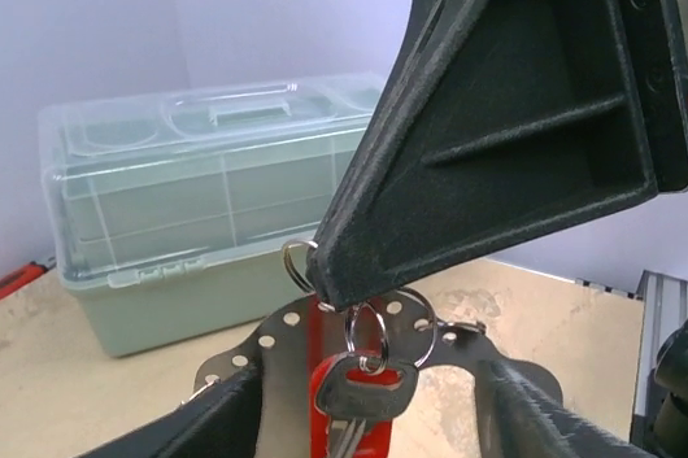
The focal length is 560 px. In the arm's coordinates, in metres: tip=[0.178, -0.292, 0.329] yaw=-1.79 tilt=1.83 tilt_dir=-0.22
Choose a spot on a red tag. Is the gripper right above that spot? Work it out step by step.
Red tag: at (371, 450)
Spot straight below the gripper: (375, 371)
Offset right in the image ≈ 0.000 m
Offset up in the image ≈ -0.012 m
Image right, in the arm's axes = (cos(yaw), sin(yaw)) = (cos(-1.79), sin(-1.79)) = (-0.217, -0.976)
Image up, in the arm's axes = (-sin(yaw), cos(yaw)) = (0.976, -0.217)
Move = offset right * image right + offset up * image up = 0.000 * (-0.217, -0.976) + (-0.012) * (0.976, -0.217) = (-0.012, 0.003) m
Target = tip + move = (0.178, -0.292) + (-0.012, 0.003) = (0.166, -0.289) m
Distance to move = sqrt((-0.012)^2 + 0.003^2) = 0.012 m
Lined up (within 0.02 m)? 0.012 < 0.02, so yes
